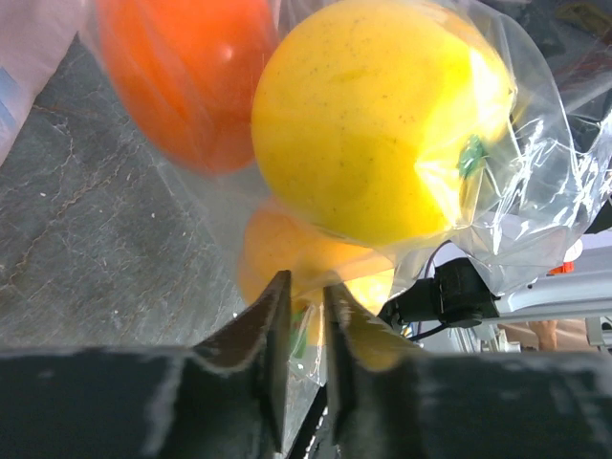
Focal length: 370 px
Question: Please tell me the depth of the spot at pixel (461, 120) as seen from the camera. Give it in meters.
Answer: About 0.103 m.

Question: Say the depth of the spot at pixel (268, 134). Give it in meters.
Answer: About 0.113 m.

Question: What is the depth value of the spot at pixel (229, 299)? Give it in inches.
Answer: About 11.1 in.

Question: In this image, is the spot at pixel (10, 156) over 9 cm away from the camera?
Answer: Yes.

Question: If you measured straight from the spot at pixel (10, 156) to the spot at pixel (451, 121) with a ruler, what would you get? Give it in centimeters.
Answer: About 19.3 cm.

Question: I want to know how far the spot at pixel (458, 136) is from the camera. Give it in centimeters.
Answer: About 10.4 cm.

